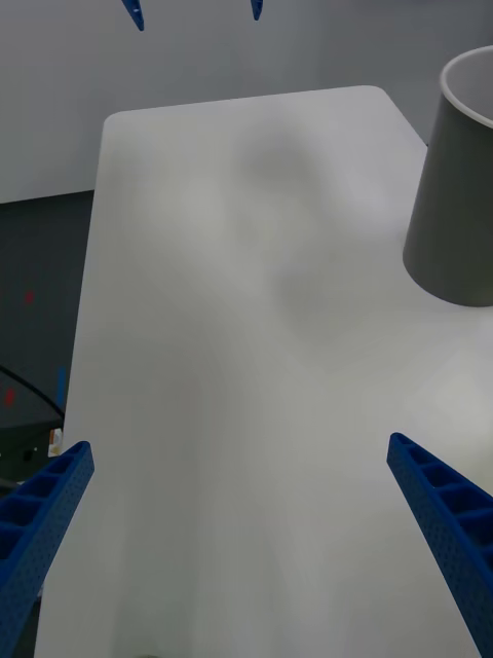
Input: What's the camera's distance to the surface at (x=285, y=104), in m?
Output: about 0.857 m
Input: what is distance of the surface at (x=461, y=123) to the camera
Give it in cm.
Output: about 36.8 cm
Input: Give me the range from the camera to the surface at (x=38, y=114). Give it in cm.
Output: about 158.7 cm
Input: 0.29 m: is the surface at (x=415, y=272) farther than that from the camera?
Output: yes
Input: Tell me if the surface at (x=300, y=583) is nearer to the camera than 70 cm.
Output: yes
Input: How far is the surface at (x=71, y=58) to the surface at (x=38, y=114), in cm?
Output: about 26.6 cm
